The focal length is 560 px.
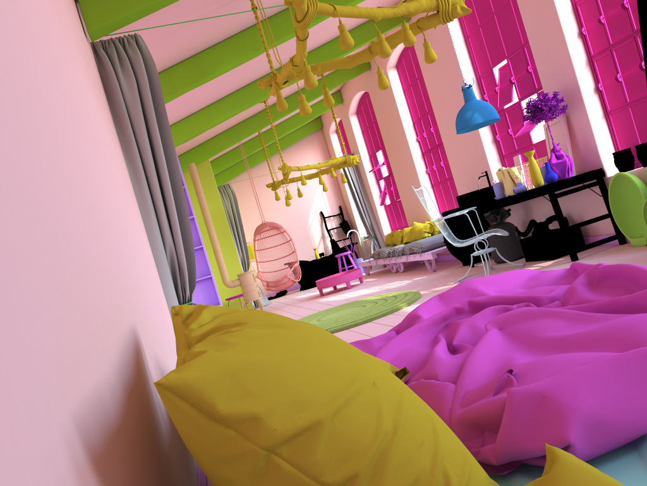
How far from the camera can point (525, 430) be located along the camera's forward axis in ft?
4.09

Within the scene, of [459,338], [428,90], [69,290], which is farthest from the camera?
[428,90]

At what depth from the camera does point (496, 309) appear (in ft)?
7.46

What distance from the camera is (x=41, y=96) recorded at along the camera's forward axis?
1.32m

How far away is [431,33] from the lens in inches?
324

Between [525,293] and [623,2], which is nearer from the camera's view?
[525,293]

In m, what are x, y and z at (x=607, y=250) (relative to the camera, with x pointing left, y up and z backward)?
(-2.86, -0.01, -5.64)

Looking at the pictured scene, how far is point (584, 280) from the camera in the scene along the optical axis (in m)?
2.20

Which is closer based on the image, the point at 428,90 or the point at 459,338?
the point at 459,338

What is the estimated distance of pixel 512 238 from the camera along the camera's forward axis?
704 cm

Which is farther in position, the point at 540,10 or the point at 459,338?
the point at 540,10

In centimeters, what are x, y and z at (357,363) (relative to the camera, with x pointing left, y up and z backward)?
(-7, -23, -113)

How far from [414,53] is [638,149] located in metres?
4.88

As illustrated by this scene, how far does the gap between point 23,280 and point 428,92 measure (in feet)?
28.5

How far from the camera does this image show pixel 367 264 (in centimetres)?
1163

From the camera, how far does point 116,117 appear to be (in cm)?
401

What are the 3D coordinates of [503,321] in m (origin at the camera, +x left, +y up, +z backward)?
(-0.65, -0.26, -2.03)

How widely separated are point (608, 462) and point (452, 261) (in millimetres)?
8356

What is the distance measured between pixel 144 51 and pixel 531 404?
3.82 metres

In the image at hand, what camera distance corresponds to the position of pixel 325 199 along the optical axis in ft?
48.0

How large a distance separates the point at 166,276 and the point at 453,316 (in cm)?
221

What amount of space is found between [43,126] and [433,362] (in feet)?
4.23

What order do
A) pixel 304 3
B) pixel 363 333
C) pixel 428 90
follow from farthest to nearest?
pixel 428 90 > pixel 363 333 > pixel 304 3
